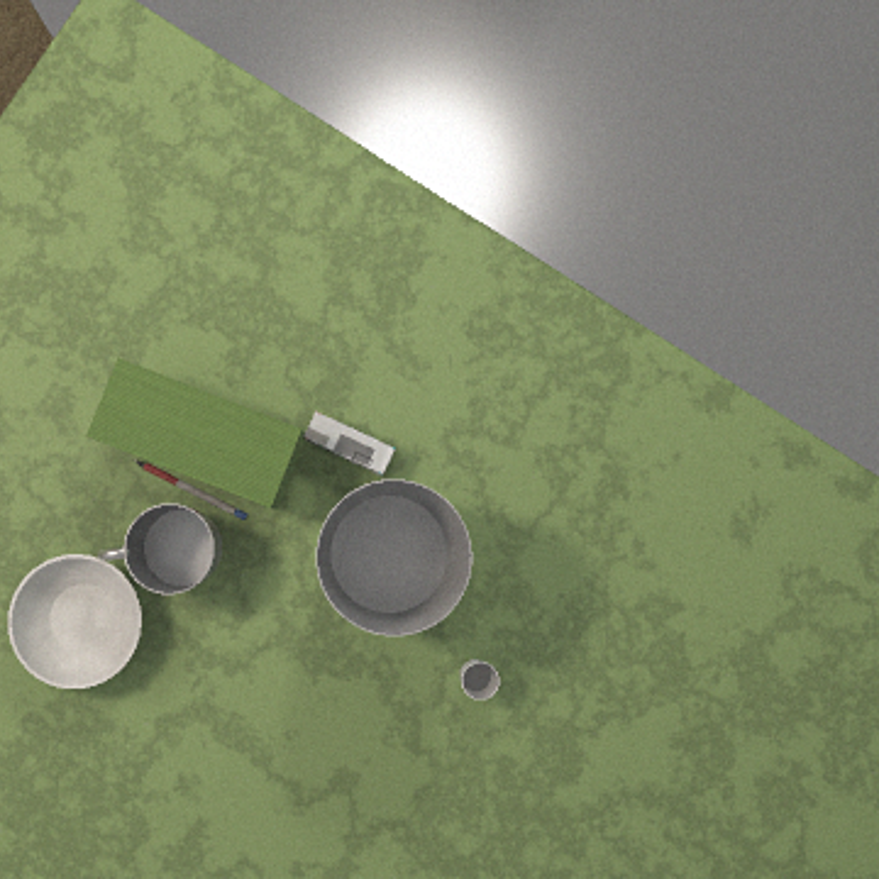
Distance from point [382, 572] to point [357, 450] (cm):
11.5
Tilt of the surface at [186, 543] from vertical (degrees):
90
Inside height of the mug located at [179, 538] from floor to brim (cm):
8.0
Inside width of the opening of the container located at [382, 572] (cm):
12.1
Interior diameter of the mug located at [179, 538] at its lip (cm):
7.4
